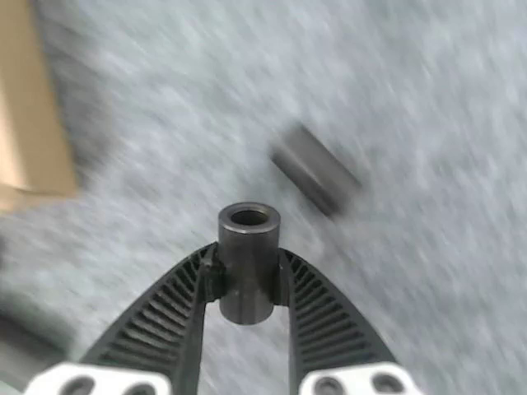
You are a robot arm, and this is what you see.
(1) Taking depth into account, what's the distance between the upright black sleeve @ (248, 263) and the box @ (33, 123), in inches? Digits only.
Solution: 4
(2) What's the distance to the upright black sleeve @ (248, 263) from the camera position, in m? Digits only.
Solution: 0.11
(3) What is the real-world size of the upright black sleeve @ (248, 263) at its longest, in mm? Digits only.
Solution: 40
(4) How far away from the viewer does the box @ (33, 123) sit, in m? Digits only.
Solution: 0.13
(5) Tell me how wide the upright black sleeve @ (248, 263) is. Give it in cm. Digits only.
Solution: 2
